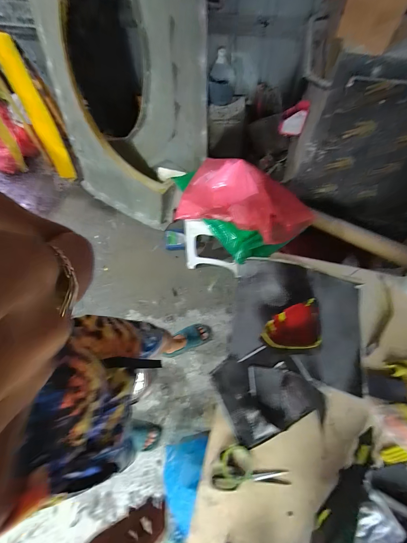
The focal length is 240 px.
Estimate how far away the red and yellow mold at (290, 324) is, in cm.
87.8
